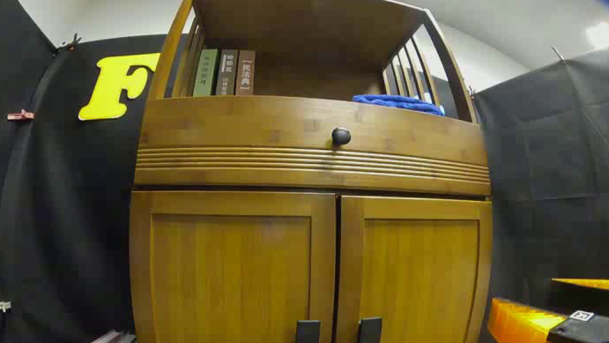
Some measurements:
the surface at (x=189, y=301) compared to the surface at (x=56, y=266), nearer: the surface at (x=189, y=301)
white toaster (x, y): no white toaster visible
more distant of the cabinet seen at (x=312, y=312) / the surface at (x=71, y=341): the surface at (x=71, y=341)
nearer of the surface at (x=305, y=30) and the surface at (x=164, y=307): the surface at (x=164, y=307)
